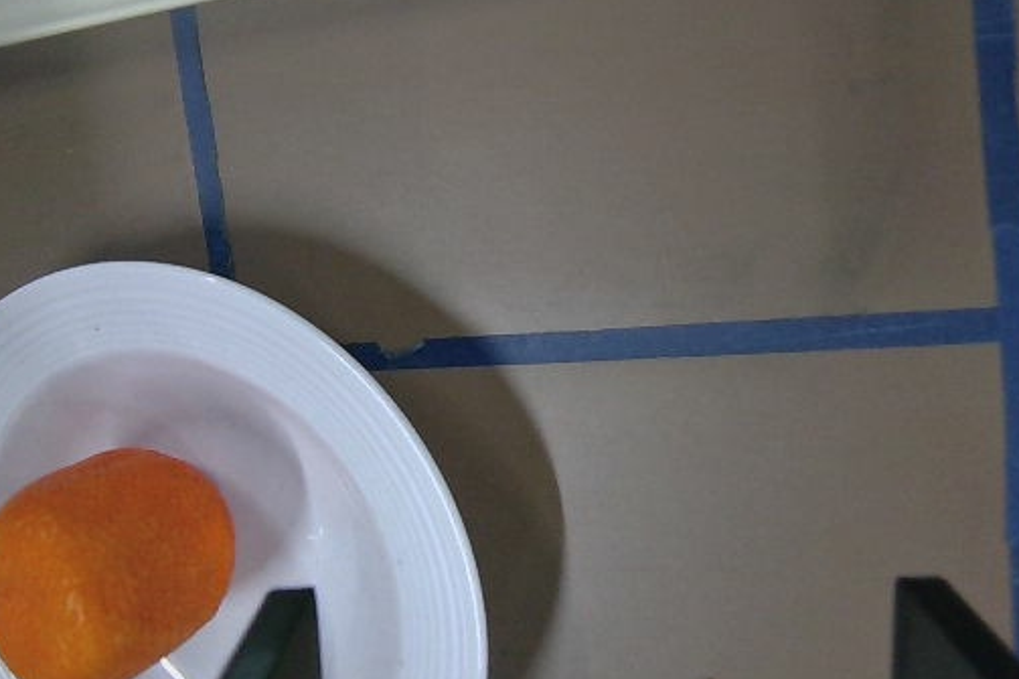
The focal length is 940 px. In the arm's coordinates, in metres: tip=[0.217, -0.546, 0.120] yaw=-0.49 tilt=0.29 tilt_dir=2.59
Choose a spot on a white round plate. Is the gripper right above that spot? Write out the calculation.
White round plate: pixel (173, 359)
Going straight down, the gripper lands at: (696, 415)
Gap right in the image ≈ -0.164 m
Gap up in the image ≈ 0.016 m
Image right, in the arm's axes = (cos(yaw), sin(yaw)) = (cos(-0.49), sin(-0.49)) = (0.882, -0.471)
Image up, in the arm's axes = (-sin(yaw), cos(yaw)) = (0.471, 0.882)
Move = gap right × image right + gap up × image up = -0.164 × (0.882, -0.471) + 0.016 × (0.471, 0.882) = (-0.137, 0.091) m
New position = tip + move = (0.217, -0.546) + (-0.137, 0.091) = (0.080, -0.455) m
Distance to move = √((-0.137)² + 0.091²) = 0.164 m
Lined up (within 0.02 m)? 0.164 ≥ 0.02, so no
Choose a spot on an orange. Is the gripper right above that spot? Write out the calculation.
Orange: pixel (106, 562)
Going straight down, the gripper lands at: (696, 415)
Gap right in the image ≈ -0.164 m
Gap up in the image ≈ -0.037 m
Image right, in the arm's axes = (cos(yaw), sin(yaw)) = (cos(-0.49), sin(-0.49)) = (0.882, -0.471)
Image up, in the arm's axes = (-sin(yaw), cos(yaw)) = (0.471, 0.882)
Move = gap right × image right + gap up × image up = -0.164 × (0.882, -0.471) + (-0.037) × (0.471, 0.882) = (-0.162, 0.045) m
New position = tip + move = (0.217, -0.546) + (-0.162, 0.045) = (0.055, -0.501) m
Distance to move = √((-0.162)² + 0.045²) = 0.168 m
Lined up (within 0.02 m)? 0.168 ≥ 0.02, so no
